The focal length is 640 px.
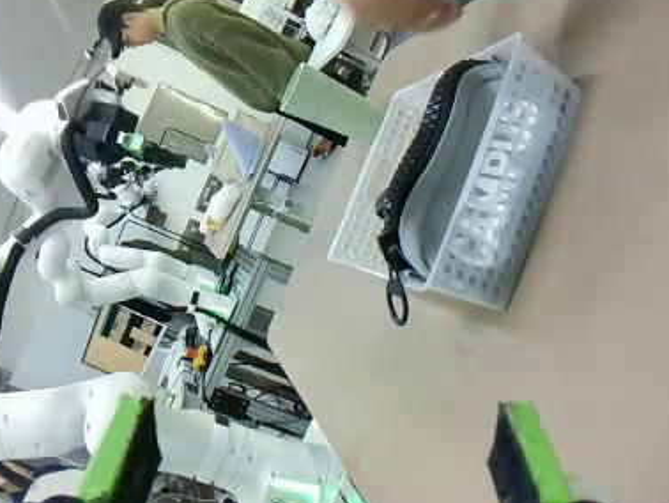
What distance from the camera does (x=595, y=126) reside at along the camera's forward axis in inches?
17.76

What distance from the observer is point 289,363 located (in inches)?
37.80

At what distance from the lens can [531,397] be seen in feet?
1.324

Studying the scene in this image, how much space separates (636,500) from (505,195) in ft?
0.825

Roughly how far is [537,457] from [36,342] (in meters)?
4.862

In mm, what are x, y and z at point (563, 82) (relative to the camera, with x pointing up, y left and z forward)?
(131, -183, 475)

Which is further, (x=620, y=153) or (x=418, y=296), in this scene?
(x=418, y=296)

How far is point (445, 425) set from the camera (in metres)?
0.491

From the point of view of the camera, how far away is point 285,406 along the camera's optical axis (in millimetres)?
2520

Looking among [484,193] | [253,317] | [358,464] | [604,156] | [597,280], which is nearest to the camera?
[597,280]

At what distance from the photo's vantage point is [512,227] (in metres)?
0.473

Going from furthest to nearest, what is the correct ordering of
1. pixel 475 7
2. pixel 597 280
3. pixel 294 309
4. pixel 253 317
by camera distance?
pixel 253 317 > pixel 294 309 > pixel 475 7 > pixel 597 280

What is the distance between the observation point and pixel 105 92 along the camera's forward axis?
0.919 meters

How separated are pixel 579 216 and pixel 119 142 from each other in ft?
2.371

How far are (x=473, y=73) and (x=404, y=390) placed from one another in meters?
0.288

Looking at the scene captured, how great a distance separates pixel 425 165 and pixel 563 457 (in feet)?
0.795

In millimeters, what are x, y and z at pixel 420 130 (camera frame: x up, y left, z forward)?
(98, -70, 513)

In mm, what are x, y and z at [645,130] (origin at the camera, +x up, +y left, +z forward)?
(78, -210, 392)

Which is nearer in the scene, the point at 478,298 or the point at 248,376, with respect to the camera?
the point at 478,298

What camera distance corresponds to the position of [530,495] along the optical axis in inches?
4.98

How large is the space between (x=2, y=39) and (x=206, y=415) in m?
3.184

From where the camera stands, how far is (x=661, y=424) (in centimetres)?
29.1

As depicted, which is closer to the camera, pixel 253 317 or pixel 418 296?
pixel 418 296
